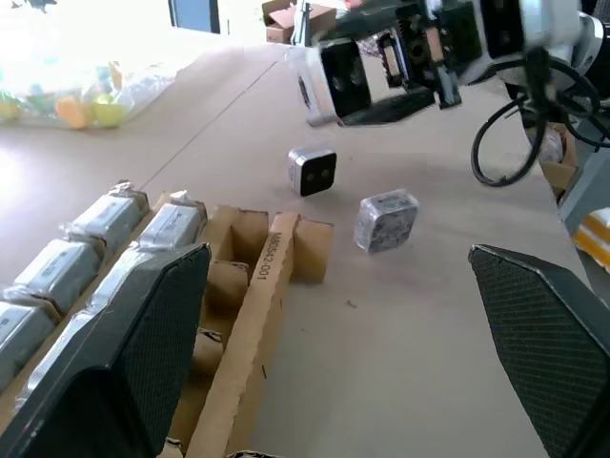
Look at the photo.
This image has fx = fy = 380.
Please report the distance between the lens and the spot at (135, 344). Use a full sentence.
Looking through the camera, the spot at (135, 344) is about 6.1 cm away.
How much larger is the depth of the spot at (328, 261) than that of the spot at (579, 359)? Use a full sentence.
From the viewpoint, the spot at (328, 261) is farther than the spot at (579, 359) by approximately 22.0 cm.
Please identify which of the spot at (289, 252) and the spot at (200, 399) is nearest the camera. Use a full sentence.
The nearer to the camera, of the spot at (289, 252) and the spot at (200, 399), is the spot at (200, 399).
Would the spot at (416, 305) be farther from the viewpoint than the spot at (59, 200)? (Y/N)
N
